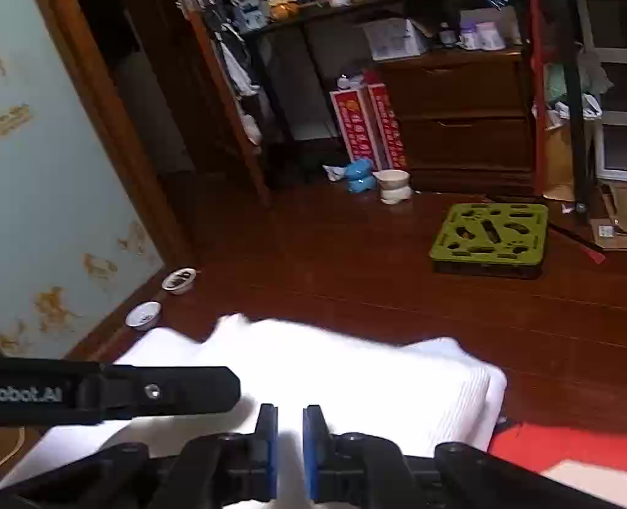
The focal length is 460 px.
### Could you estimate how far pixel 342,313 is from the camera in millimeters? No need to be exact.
1175 mm.

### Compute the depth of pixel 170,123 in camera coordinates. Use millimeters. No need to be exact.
2498 mm.

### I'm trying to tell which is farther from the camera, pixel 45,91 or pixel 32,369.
Pixel 45,91.

